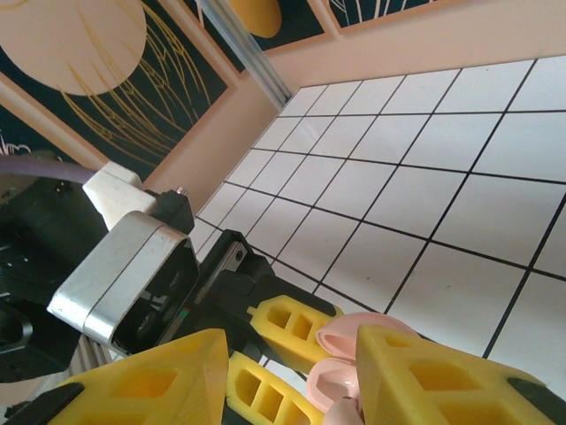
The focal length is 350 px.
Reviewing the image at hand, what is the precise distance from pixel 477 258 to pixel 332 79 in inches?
21.06

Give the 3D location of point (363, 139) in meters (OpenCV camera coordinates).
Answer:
(0.133, -0.127, 0.577)

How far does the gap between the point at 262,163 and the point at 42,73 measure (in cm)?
43.0

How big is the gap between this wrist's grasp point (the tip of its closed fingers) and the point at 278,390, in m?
0.052

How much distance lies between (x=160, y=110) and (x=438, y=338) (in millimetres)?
685

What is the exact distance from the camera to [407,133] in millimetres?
520

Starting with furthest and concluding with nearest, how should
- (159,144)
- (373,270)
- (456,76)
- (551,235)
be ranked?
1. (159,144)
2. (456,76)
3. (373,270)
4. (551,235)

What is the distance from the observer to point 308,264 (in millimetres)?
479

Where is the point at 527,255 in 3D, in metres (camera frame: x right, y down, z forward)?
(0.226, 0.036, 0.320)

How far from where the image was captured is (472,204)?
0.385m

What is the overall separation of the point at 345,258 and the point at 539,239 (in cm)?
20.4

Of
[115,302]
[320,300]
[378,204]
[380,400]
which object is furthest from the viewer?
[378,204]

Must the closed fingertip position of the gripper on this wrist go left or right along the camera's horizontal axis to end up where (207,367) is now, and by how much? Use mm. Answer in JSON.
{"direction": "left", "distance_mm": 18}

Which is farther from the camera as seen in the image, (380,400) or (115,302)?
(115,302)

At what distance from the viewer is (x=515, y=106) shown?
432 mm

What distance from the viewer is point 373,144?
1.803 ft

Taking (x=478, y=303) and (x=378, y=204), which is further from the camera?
(x=378, y=204)

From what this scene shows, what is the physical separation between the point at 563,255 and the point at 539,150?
0.133 meters

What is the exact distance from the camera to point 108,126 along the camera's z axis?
2.297 feet

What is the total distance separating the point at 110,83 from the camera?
689 mm

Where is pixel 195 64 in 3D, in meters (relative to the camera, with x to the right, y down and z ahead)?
(-0.196, -0.338, 0.775)

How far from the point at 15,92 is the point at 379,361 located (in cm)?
76.4

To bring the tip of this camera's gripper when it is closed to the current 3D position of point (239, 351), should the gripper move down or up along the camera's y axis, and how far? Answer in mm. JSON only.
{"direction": "down", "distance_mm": 24}

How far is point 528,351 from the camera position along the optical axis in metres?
0.276

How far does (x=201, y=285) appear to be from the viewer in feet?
0.535

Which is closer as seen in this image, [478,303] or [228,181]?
[478,303]

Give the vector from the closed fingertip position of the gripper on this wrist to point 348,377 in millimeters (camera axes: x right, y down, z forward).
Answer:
(22, 23, 31)
